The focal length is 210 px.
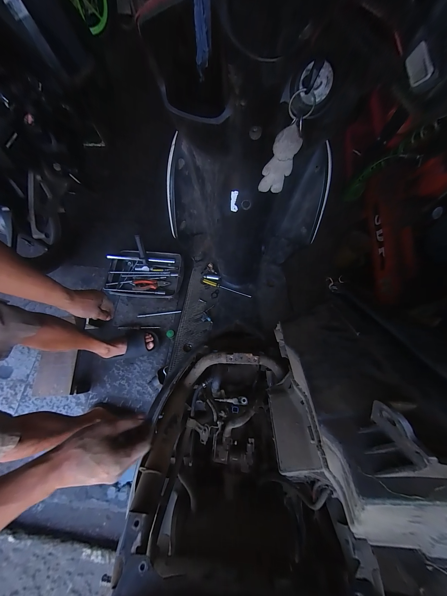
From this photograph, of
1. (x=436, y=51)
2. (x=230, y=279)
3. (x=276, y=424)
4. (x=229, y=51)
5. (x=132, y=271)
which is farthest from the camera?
(x=132, y=271)

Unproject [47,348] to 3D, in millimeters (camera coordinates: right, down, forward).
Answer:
(-558, 158, 653)

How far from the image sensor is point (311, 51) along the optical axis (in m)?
0.25

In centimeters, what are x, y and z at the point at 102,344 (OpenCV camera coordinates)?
(-48.2, 18.4, 82.1)

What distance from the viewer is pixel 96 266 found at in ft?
3.51

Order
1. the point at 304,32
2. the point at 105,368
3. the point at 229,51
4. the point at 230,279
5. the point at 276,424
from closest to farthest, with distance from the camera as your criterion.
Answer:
1. the point at 304,32
2. the point at 229,51
3. the point at 276,424
4. the point at 230,279
5. the point at 105,368

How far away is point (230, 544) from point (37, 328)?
66.4cm

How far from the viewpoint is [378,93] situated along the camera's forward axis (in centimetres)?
88.1

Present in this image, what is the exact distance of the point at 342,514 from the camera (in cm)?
31.1

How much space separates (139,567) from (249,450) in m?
0.21

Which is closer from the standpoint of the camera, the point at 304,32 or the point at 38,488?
the point at 304,32

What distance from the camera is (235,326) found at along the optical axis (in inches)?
27.73

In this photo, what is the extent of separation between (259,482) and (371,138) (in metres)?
1.59

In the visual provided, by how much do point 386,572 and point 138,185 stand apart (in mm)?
1996

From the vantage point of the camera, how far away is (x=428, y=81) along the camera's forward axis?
15.4 centimetres

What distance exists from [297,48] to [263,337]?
1.980ft

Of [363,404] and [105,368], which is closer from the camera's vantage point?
[363,404]

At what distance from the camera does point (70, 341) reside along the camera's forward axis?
706 millimetres

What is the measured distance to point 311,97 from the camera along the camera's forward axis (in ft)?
0.93

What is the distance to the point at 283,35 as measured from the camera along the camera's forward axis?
8.06 inches

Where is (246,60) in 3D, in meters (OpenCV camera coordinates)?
(0.027, -0.285, 0.248)

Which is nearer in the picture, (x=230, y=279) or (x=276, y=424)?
(x=276, y=424)

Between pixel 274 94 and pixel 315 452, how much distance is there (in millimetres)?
525
